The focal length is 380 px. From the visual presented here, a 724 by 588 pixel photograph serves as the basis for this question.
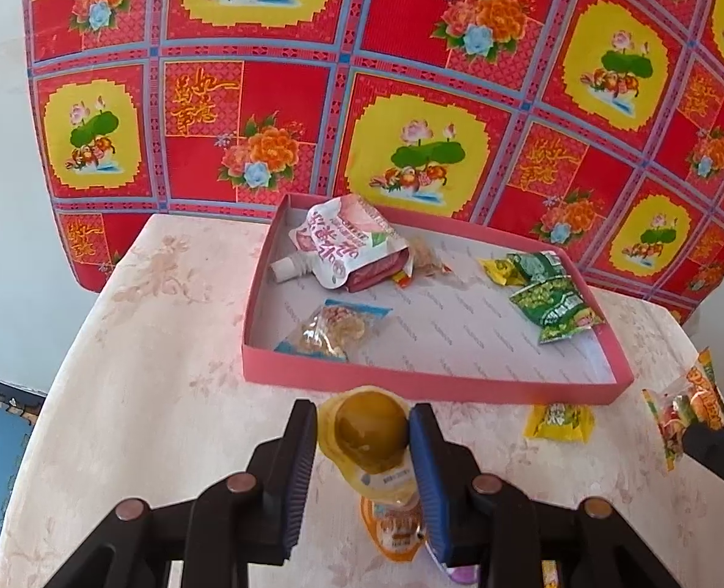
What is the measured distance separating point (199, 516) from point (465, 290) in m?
0.276

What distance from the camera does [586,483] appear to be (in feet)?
0.623

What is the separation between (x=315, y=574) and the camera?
0.438ft

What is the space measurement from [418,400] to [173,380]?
0.146 meters

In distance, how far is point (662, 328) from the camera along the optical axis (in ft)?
1.146

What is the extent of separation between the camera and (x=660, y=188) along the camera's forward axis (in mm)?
289

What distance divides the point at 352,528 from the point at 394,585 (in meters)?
0.036

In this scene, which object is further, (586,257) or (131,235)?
(586,257)

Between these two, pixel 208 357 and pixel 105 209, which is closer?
pixel 208 357

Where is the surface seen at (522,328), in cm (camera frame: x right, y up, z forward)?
(13.2, -2.7, 28.6)

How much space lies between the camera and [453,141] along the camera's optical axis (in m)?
0.279

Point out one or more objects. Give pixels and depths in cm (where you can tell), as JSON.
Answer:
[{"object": "red patterned sheet", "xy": [436, 52], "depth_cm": 22.9}, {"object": "shallow pink box", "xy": [436, 384], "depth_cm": 20.5}, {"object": "small yellow packet", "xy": [558, 422], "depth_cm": 20.2}, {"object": "round yellow jelly cup", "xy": [372, 427], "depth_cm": 11.4}, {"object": "clear packet", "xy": [329, 330]}, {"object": "white spouted pouch", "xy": [335, 250], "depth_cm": 26.3}]

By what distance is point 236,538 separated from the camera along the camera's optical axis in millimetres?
59

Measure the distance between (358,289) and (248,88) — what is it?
17.6 cm

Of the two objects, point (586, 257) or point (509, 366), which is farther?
point (586, 257)

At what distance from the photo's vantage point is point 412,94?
253 mm

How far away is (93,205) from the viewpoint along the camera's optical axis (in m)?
0.293

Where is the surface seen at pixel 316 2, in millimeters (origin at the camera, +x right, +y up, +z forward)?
(-31, 204, 201)
